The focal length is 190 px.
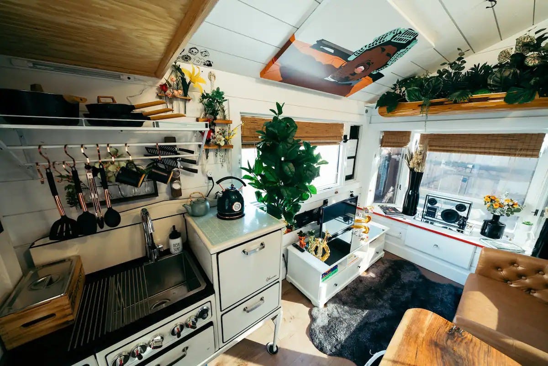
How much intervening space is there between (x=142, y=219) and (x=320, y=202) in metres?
1.96

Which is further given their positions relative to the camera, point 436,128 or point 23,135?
point 436,128

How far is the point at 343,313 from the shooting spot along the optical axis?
1874 mm

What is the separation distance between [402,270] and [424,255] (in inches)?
16.0

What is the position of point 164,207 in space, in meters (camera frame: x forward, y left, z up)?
(1.33, 0.78, -0.17)

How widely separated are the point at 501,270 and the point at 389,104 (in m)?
1.97

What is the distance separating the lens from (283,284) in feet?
7.39

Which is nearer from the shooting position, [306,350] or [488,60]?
[306,350]

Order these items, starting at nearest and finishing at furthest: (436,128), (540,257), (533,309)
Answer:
1. (533,309)
2. (540,257)
3. (436,128)

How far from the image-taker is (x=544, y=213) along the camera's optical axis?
1.98 m

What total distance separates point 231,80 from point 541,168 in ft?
10.9

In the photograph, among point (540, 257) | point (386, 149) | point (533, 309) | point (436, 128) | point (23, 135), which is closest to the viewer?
point (23, 135)

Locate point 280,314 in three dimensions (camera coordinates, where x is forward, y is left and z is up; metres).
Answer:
(1.43, -0.05, -1.00)

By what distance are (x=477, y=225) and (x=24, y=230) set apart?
4.38 m

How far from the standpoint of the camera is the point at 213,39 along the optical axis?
1.21 m

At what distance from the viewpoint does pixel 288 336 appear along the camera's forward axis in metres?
1.66

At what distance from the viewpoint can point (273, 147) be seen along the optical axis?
1.52m

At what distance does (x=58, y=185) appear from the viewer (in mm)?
1043

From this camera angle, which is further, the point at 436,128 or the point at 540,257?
the point at 436,128

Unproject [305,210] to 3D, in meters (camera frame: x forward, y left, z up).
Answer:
(2.33, -0.39, -0.34)

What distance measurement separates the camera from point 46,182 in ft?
3.38

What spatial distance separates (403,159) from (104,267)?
12.3 ft

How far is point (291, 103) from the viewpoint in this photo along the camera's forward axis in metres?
1.94
